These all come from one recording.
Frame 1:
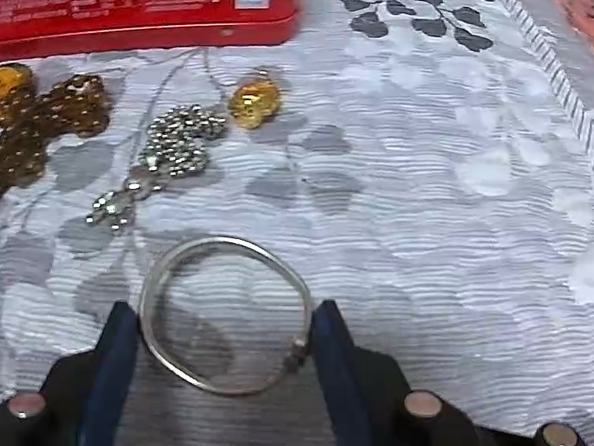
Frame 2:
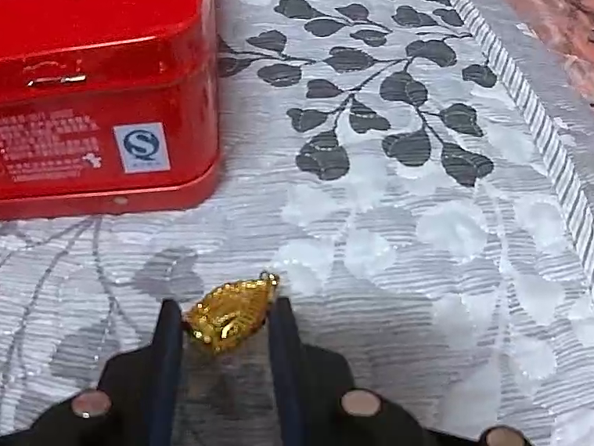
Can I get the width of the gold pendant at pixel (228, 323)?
0.016 m
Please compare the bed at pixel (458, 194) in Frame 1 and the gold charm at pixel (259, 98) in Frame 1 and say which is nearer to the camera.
the bed
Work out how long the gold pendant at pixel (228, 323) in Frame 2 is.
0.029 m
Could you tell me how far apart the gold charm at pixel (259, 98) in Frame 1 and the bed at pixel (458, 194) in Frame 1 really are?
0.085 m
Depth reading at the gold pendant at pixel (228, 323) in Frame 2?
0.124 m
